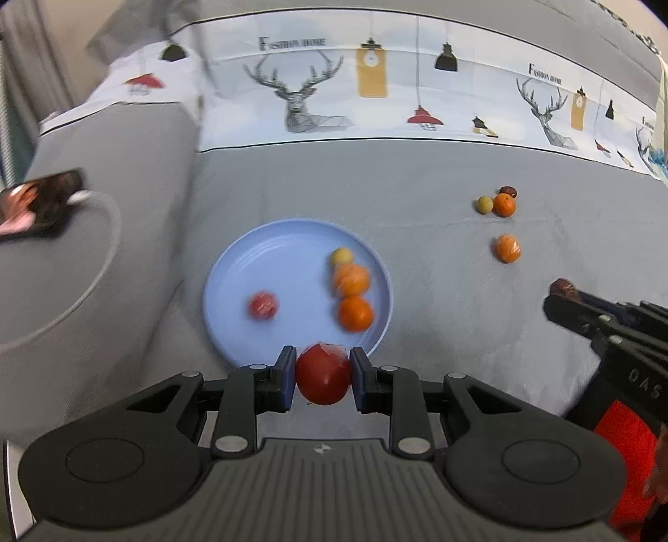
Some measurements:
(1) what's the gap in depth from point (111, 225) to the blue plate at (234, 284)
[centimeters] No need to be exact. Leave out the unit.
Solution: 11
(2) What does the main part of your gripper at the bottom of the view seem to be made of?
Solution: Black plastic
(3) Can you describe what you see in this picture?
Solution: A black gripper holds a shiny red round item near a light blue plate with small red, orange and yellow round items on it, while more small items, another gripper and a phone with a white cable are around it.
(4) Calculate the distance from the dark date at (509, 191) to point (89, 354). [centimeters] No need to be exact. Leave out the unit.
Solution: 58
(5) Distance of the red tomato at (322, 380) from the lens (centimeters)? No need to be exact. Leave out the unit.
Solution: 13
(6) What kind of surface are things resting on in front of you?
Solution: They are on a surface covered with a grey cloth that has a white border printed with deer and lamps.
